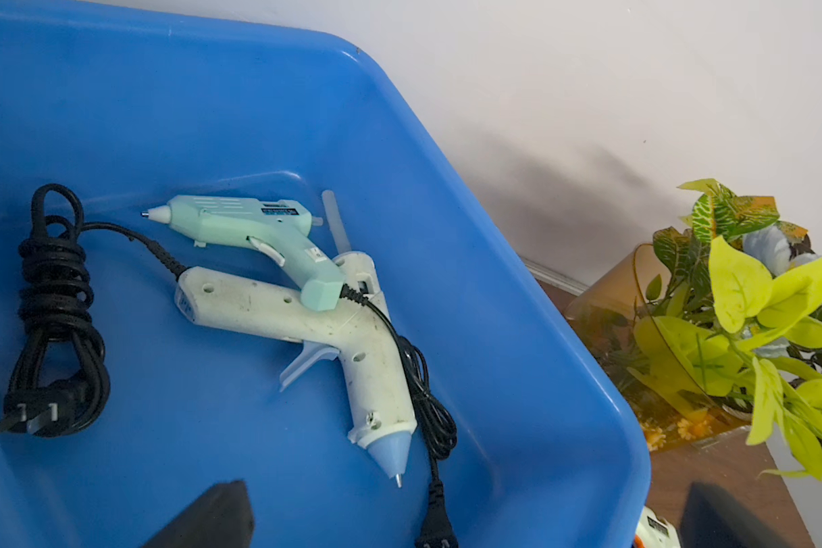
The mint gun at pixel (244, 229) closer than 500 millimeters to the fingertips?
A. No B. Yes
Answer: B
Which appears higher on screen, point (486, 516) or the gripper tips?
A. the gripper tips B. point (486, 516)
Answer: A
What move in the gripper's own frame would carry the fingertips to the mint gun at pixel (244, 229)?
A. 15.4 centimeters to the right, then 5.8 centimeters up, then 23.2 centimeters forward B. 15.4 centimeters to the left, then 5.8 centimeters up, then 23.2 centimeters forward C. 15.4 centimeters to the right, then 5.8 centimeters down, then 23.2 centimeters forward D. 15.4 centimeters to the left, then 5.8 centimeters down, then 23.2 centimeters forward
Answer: D
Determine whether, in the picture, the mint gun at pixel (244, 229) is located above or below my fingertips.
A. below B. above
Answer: B
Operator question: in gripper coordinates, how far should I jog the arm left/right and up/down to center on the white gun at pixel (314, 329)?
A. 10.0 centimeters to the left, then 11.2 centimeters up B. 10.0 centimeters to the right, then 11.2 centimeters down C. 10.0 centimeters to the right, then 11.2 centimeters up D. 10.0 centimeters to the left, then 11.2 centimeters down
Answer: D
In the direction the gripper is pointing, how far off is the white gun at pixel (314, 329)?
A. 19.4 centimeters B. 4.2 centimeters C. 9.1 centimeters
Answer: A
